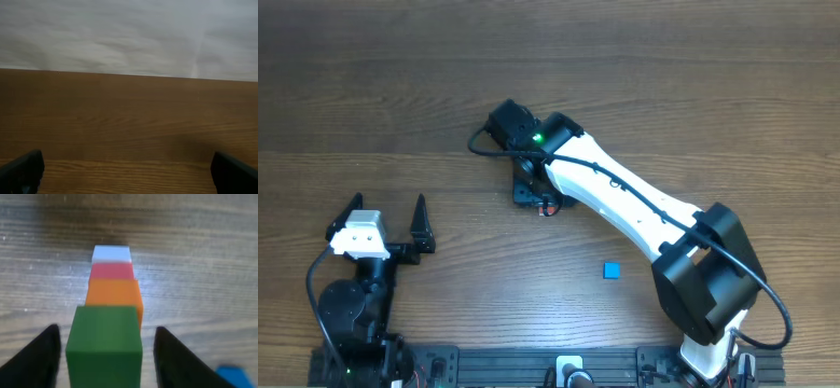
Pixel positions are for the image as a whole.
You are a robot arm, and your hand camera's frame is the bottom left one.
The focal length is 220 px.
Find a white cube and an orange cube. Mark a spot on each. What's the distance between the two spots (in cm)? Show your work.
White cube: at (111, 253), depth ≈ 15.3 cm
Orange cube: at (117, 292), depth ≈ 11.0 cm
Offset across the image ≈ 2.3 cm
Depth offset = 15.3 - 11.0 = 4.3 cm
Distance = sqrt(offset across the image^2 + depth offset^2) = sqrt(2.3^2 + 4.3^2) = 4.9 cm
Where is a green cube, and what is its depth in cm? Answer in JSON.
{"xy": [103, 343], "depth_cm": 7.8}
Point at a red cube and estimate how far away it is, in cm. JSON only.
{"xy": [112, 270], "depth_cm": 13.1}
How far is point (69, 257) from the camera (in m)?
0.170
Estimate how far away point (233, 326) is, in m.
0.192
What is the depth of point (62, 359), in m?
0.215
